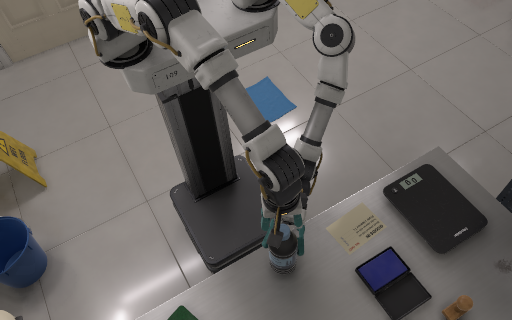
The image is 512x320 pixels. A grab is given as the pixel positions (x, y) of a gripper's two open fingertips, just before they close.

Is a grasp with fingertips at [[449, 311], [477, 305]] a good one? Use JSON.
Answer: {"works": true}

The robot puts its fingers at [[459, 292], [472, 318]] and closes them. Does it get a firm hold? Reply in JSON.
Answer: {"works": true}

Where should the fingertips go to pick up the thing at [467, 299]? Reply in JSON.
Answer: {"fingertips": [[452, 295], [471, 315]]}

